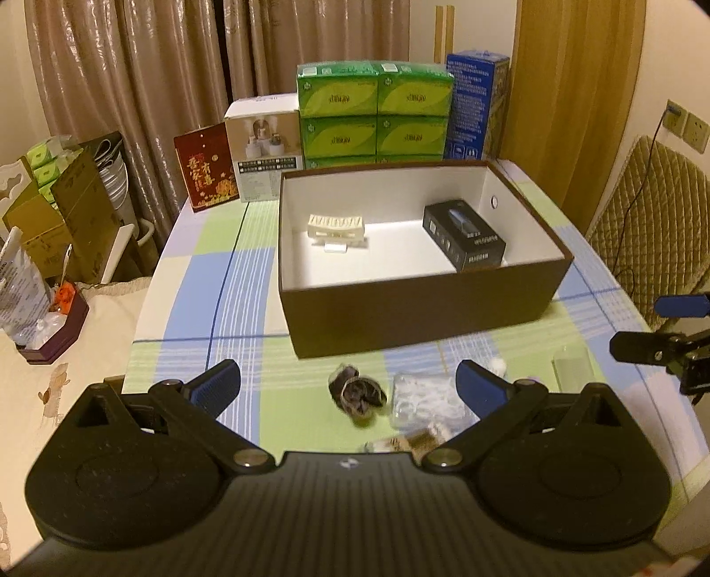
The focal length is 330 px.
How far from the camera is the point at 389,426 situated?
33.8 cm

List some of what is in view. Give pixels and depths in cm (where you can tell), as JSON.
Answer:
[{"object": "clear plastic packet", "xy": [426, 400]}, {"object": "white carton", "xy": [264, 149], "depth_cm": 57.0}, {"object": "brown box", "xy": [426, 311], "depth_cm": 36.5}, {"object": "black carton", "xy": [464, 238], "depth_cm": 48.8}, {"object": "cream clip", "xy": [336, 227], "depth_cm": 51.2}, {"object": "red box", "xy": [207, 164], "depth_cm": 56.9}]

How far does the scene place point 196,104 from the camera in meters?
1.256

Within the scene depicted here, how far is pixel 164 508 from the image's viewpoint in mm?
41

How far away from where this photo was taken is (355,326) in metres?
0.365

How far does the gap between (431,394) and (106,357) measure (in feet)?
2.741

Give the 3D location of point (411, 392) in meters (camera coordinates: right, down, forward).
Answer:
(0.067, 0.118, 0.339)

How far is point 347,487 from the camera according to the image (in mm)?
52

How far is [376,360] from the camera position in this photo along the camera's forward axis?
0.400 m

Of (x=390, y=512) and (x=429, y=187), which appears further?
(x=429, y=187)

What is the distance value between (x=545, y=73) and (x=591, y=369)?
73.0 centimetres

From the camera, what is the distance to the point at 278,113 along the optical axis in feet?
1.709

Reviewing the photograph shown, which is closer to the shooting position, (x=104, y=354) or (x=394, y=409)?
(x=394, y=409)

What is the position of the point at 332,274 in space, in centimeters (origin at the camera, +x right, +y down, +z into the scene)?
(-2.6, -1.2, 50.1)

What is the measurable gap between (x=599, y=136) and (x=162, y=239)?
208.3cm

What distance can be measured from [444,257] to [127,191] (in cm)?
148.6

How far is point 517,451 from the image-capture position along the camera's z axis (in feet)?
0.186

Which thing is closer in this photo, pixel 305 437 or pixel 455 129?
pixel 305 437
